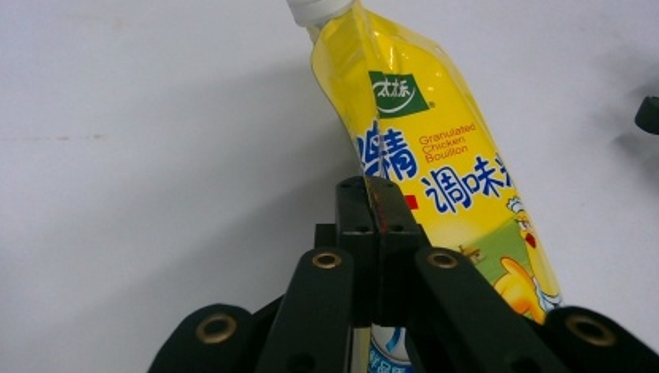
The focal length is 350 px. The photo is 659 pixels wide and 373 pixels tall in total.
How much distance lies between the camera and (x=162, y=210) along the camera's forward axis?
15.6 centimetres

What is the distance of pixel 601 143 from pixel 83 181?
300 mm

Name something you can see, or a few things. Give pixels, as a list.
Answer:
- yellow film [437,145]

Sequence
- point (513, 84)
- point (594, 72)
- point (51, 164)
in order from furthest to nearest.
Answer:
point (594, 72)
point (513, 84)
point (51, 164)

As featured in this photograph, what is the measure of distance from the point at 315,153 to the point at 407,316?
116mm

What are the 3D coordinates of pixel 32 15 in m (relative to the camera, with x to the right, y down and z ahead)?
(-0.158, -0.092, 0.183)

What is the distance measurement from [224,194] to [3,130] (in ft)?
0.337

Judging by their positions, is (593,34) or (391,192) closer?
(391,192)

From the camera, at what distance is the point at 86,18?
189mm

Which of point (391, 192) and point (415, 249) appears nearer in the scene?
point (415, 249)

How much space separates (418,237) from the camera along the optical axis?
0.082m

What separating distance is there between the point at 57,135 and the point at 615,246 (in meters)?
0.298

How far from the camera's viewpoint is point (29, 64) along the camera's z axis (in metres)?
0.172

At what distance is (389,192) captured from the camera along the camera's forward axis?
104 mm

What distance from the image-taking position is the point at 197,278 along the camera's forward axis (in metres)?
0.148

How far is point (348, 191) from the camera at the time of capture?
110 mm

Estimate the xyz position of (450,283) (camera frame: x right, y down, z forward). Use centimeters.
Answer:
(2.3, 1.9, 6.6)

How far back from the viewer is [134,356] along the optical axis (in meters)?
0.132
